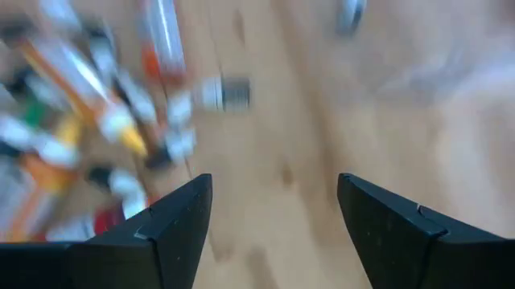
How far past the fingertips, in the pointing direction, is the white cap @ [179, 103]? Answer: Approximately 12.2 centimetres.
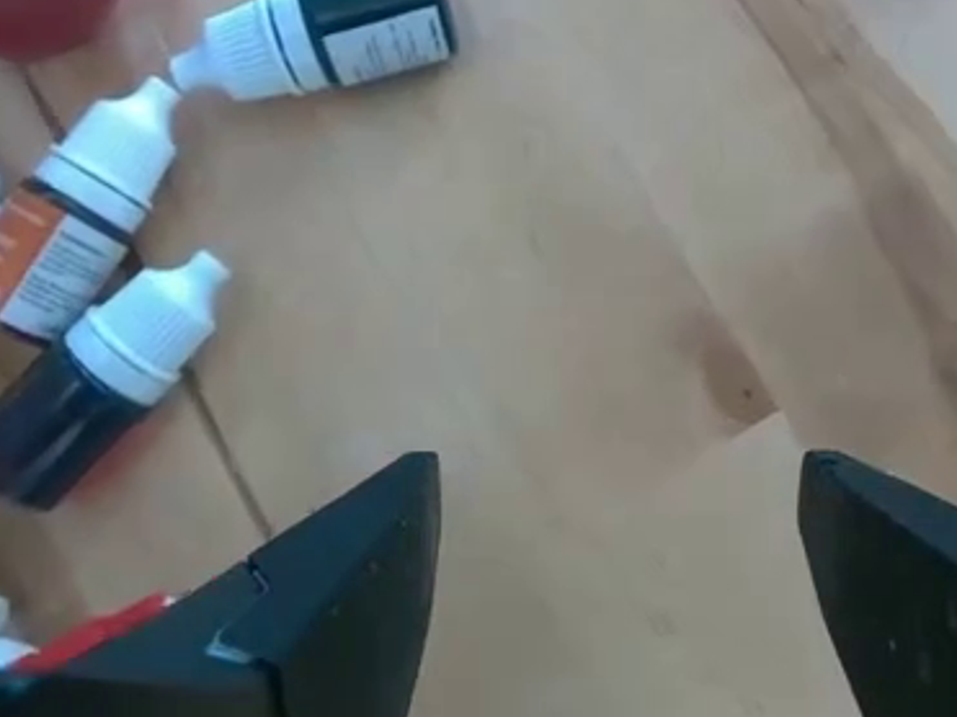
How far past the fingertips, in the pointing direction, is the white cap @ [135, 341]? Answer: Approximately 3.0 centimetres.
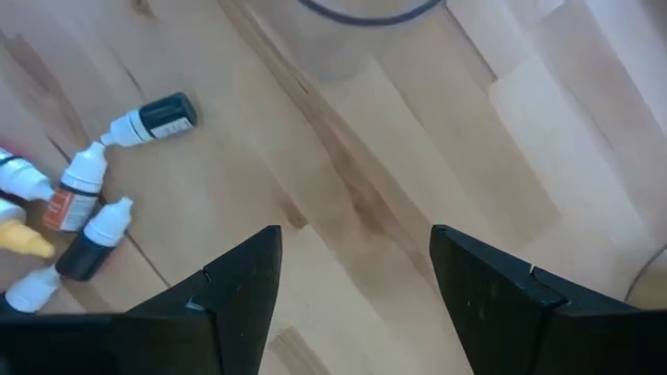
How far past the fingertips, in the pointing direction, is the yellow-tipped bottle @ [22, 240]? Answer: Approximately 5.1 centimetres.
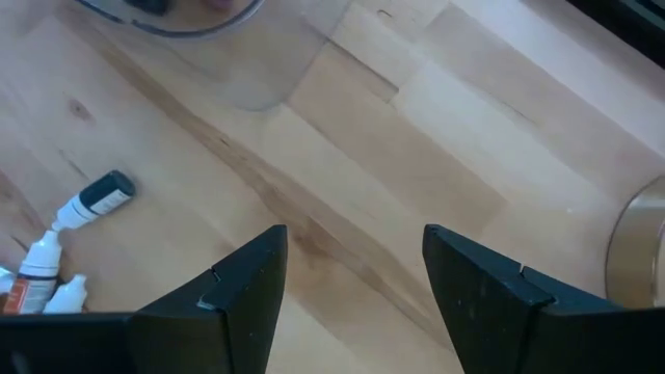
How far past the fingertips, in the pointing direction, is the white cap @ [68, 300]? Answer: Approximately 6.0 centimetres.
